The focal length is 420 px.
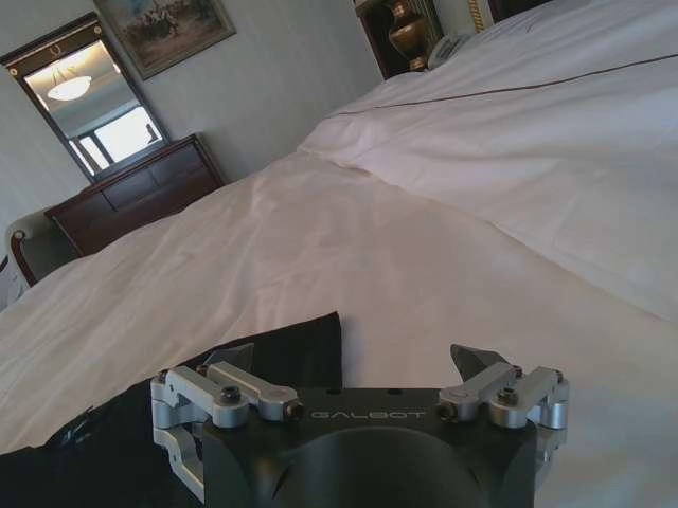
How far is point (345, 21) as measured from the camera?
10.699 feet

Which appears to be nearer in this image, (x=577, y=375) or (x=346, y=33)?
(x=577, y=375)

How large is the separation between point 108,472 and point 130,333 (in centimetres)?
26.5

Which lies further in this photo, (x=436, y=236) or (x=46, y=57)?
(x=46, y=57)

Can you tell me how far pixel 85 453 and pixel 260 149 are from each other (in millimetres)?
3284

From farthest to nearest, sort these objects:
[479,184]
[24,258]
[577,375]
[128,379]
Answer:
[24,258] → [128,379] → [479,184] → [577,375]

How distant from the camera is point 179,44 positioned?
10.111 feet

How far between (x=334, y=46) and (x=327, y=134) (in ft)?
8.289

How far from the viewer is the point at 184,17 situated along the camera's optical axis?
3033 millimetres

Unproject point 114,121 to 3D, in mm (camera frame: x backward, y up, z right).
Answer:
(-3141, 1050, -1665)

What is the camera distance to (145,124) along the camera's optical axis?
3.192 meters

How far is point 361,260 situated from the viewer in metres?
0.431

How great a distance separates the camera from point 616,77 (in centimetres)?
32.1

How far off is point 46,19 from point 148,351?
3450 mm

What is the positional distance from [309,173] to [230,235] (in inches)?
8.94

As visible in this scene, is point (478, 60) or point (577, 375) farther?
point (478, 60)

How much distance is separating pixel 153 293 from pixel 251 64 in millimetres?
3015

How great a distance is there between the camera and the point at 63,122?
306.4 cm

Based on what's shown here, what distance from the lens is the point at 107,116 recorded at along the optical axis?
311.5 cm

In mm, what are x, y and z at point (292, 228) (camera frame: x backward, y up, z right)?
(-653, 48, -64)

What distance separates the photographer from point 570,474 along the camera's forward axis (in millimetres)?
177

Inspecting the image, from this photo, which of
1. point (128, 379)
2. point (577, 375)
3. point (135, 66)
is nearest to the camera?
point (577, 375)

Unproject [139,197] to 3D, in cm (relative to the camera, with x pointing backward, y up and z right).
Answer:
(-292.7, 43.4, -137.4)
